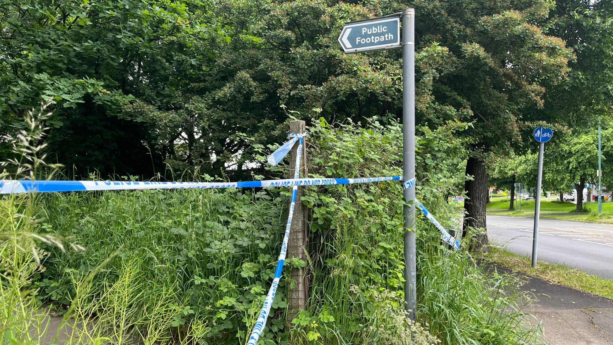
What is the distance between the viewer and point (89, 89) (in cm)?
629

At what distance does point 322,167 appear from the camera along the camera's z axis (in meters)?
3.12

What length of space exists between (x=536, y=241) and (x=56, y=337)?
8359mm

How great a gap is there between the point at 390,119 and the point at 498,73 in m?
4.05

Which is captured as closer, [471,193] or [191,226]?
[191,226]

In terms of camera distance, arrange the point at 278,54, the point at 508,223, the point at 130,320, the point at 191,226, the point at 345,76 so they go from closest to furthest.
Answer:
the point at 130,320, the point at 191,226, the point at 345,76, the point at 278,54, the point at 508,223

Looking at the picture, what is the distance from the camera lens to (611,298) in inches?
215

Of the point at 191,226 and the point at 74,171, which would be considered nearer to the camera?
the point at 191,226

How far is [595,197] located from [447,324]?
59187mm

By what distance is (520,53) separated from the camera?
7.07 metres

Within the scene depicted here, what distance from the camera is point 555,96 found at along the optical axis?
8656mm

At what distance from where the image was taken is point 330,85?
21.0 ft

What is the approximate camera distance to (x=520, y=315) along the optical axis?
295 centimetres

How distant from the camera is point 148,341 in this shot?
7.64 feet

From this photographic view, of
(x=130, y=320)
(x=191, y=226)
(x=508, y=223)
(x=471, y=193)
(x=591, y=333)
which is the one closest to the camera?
(x=130, y=320)

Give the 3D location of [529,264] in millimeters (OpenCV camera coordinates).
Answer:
(4761, 1958, 7742)

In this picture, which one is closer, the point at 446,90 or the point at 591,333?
the point at 591,333

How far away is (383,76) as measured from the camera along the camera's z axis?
20.2 feet

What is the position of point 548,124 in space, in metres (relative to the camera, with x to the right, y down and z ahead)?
(5.28, -1.04, 7.91)

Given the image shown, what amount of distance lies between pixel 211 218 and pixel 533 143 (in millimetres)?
8945

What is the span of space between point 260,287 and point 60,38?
23.0ft

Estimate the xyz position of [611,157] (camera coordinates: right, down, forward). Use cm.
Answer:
(2083, -100, 2473)

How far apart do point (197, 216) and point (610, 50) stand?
953 centimetres
